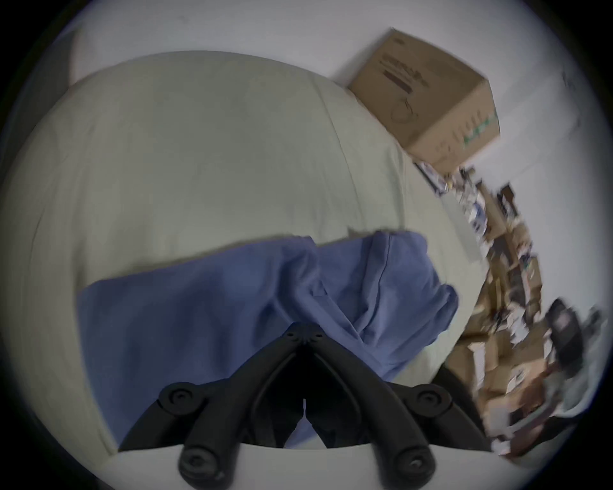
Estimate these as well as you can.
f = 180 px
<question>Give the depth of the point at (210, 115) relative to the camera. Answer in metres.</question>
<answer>Roughly 0.19 metres.</answer>
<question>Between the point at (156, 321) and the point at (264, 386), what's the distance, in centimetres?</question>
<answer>I'd say 10 centimetres.</answer>
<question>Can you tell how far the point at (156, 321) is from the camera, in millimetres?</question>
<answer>It's about 90 millimetres away.</answer>
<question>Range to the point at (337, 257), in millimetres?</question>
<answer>That's 186 millimetres.</answer>
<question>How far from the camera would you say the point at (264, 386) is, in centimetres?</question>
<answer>About 5 centimetres from the camera.</answer>
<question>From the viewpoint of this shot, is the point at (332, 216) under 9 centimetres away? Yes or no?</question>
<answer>no</answer>
